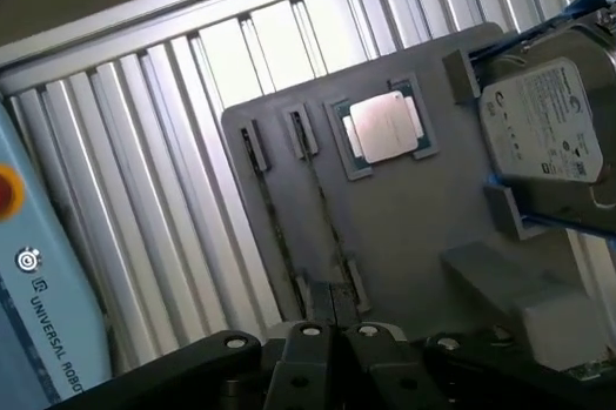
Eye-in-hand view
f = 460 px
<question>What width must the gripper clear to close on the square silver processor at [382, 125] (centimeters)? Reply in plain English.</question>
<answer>The square silver processor at [382, 125] is roughly 4.9 cm across.</answer>
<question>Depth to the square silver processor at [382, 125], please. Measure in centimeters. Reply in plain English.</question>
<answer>The depth of the square silver processor at [382, 125] is 31.2 cm.</answer>
